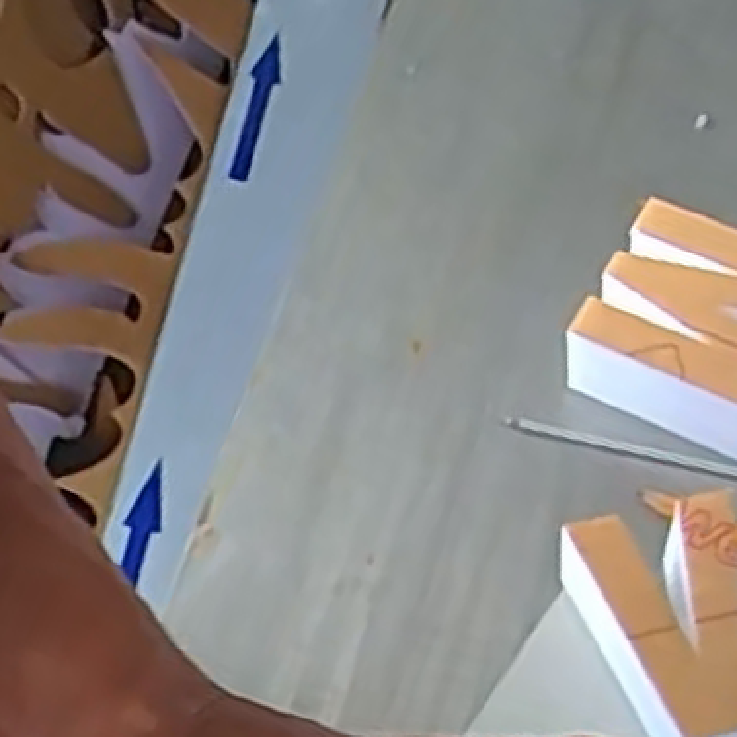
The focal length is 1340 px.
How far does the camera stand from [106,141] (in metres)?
1.490

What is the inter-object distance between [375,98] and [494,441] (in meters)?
0.181

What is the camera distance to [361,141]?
1.962 ft

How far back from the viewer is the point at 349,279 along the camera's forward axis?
1.851 ft

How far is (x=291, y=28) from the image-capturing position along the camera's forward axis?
72.00 inches

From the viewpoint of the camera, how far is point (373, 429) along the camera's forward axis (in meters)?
0.529

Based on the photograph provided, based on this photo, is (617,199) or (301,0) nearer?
(617,199)

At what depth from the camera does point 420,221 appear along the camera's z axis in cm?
57.6

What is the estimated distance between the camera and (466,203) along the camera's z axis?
1.905ft

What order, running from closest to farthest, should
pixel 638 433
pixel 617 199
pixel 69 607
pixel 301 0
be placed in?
1. pixel 69 607
2. pixel 638 433
3. pixel 617 199
4. pixel 301 0

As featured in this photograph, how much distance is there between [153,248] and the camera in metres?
1.486

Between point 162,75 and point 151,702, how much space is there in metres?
1.388

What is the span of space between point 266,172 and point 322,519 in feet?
4.554

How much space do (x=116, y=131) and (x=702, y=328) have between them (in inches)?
43.96

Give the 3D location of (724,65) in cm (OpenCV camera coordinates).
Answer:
(15.9, -13.6, 59.6)

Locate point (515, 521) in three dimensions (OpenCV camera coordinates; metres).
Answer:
(0.056, 0.058, 0.502)

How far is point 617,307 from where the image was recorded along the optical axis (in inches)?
19.79

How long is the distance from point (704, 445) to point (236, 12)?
120.6 cm

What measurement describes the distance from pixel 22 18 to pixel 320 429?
3.348 ft

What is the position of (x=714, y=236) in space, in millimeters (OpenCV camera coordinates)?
(132, -50, 505)

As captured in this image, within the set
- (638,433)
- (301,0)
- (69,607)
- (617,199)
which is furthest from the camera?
(301,0)

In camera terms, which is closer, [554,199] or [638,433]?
[638,433]

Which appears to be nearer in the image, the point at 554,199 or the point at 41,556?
the point at 41,556
